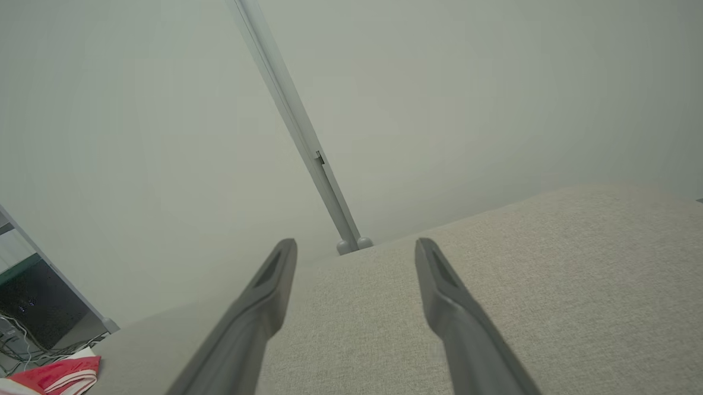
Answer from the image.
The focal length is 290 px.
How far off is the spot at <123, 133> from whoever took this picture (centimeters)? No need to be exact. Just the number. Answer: 77
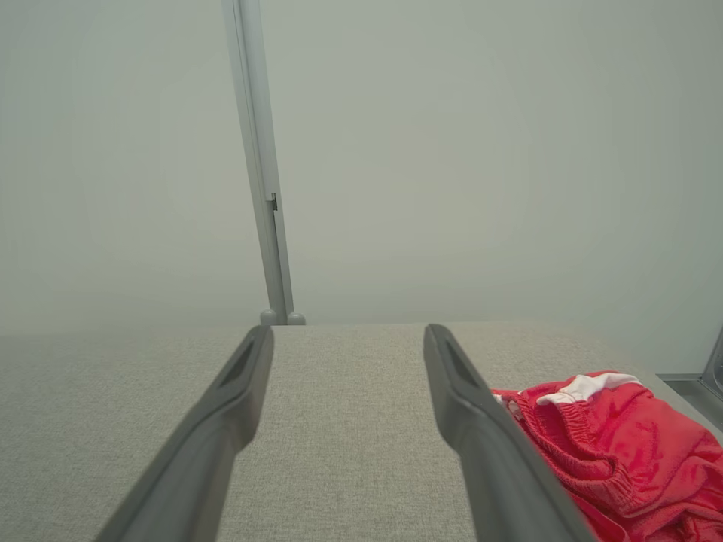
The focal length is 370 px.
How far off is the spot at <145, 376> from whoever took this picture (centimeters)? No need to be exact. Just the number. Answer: 39
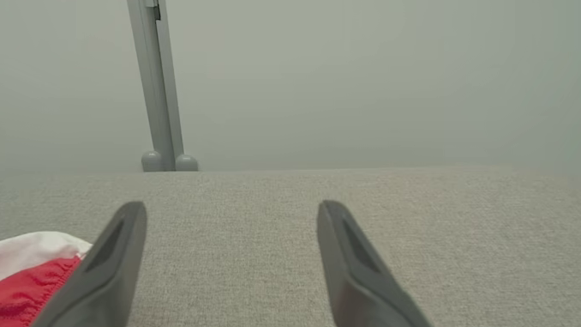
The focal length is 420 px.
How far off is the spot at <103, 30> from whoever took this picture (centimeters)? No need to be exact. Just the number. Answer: 64
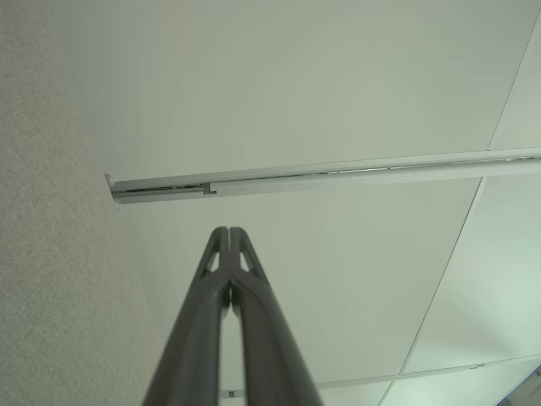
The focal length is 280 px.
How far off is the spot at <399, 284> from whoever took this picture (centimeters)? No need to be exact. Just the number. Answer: 100
